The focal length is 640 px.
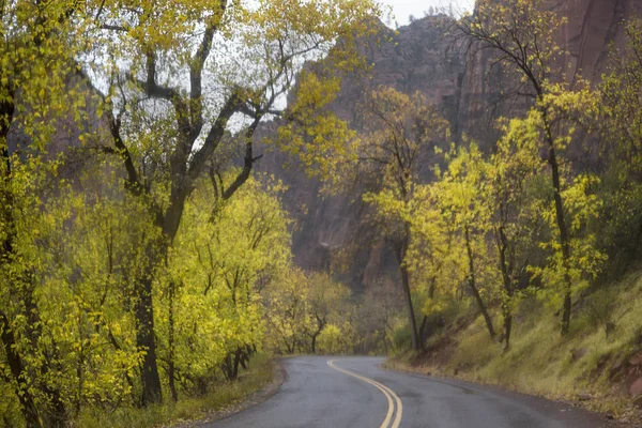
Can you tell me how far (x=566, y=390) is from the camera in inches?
687

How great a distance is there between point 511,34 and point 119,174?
41.2 ft

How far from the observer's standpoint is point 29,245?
9.49m

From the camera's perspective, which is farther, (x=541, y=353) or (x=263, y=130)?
(x=541, y=353)

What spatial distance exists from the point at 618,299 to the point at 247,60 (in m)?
14.0

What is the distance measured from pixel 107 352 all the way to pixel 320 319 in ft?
199

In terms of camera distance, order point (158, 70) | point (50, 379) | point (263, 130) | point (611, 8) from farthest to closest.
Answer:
point (611, 8)
point (263, 130)
point (158, 70)
point (50, 379)

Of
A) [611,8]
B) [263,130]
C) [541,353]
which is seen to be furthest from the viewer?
[611,8]

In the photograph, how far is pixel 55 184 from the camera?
505 inches

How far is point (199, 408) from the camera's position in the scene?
14.6m

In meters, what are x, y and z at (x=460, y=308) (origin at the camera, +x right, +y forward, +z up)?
(8.45, 38.81, -5.73)

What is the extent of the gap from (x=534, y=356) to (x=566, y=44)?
2293 centimetres

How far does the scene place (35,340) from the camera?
11070mm

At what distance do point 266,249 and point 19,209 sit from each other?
738 inches

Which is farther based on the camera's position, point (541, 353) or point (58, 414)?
point (541, 353)

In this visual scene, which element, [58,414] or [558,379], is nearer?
[58,414]

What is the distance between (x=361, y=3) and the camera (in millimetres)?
14742

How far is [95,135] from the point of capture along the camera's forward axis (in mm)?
11812

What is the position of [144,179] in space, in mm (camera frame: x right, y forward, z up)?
(-3931, 14328, 777)

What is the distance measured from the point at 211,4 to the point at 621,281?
16608mm

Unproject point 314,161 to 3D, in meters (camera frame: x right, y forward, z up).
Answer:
(-0.17, 15.41, 1.27)

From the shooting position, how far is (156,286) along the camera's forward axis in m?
15.1

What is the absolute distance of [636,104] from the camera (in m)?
17.1
